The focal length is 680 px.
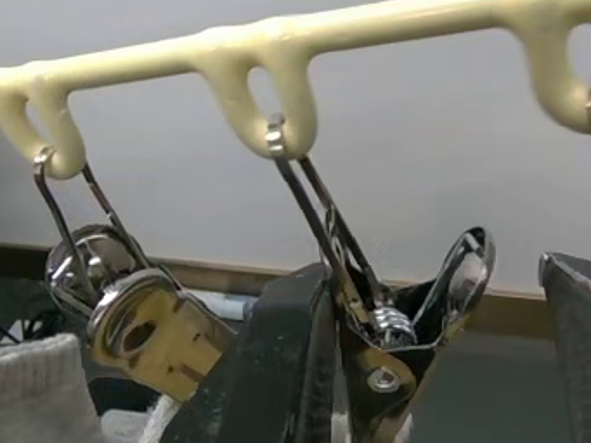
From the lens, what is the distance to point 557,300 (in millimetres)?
95

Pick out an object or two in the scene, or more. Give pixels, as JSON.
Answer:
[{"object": "clip", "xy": [392, 315]}]

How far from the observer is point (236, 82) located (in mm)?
112

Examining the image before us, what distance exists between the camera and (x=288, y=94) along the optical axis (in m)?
0.109

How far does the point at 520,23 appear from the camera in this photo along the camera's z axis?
0.089 meters

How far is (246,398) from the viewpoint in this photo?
7.0 cm

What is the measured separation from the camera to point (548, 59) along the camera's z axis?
91 millimetres

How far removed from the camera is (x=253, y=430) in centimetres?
6.6

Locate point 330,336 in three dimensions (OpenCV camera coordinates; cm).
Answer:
(0.5, 1.5, 9.0)

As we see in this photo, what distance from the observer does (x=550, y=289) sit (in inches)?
3.89

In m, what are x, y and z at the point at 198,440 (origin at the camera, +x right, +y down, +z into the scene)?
(-0.009, 0.021, 0.067)
